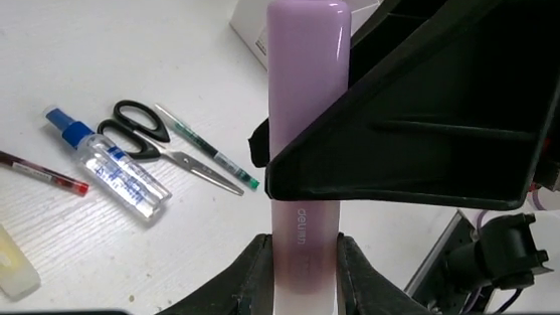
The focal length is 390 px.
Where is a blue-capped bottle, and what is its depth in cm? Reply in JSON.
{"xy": [117, 171], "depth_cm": 35.5}
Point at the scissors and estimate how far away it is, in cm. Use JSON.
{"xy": [146, 138], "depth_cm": 40.5}
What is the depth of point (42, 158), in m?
0.35
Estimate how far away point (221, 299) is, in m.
0.09
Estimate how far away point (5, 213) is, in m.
0.32
